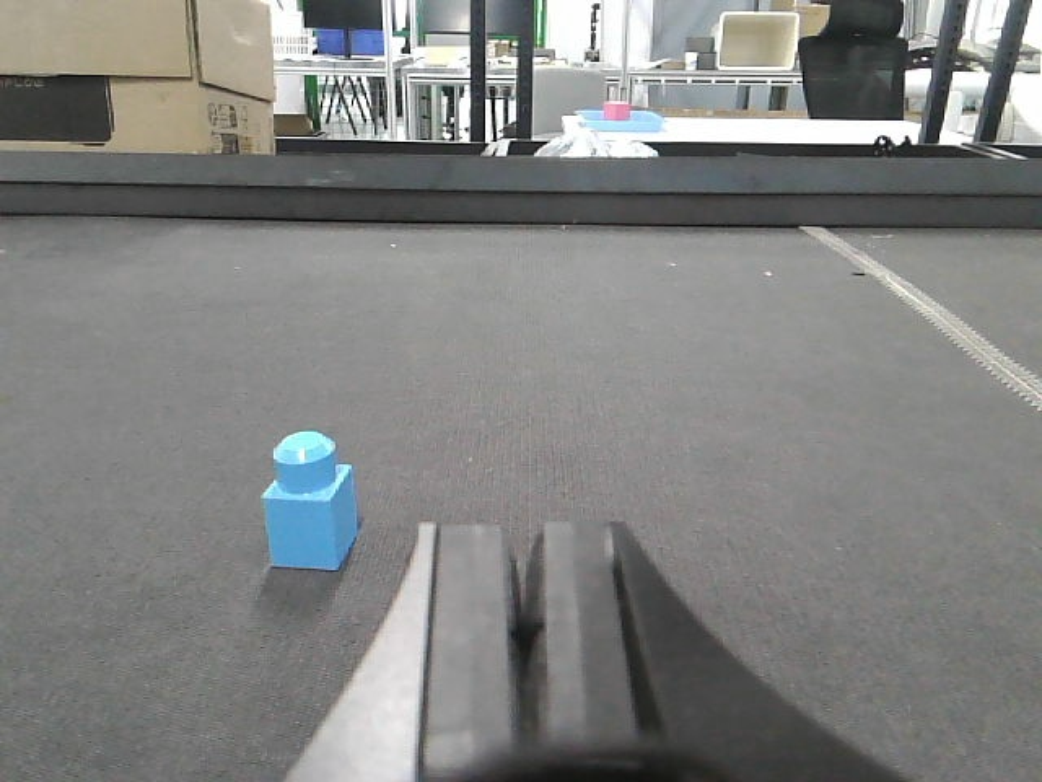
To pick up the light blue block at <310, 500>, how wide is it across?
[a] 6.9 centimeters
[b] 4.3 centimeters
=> [b] 4.3 centimeters
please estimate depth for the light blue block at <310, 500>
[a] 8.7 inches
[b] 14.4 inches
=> [b] 14.4 inches
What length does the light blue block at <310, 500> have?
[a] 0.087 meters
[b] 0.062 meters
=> [b] 0.062 meters
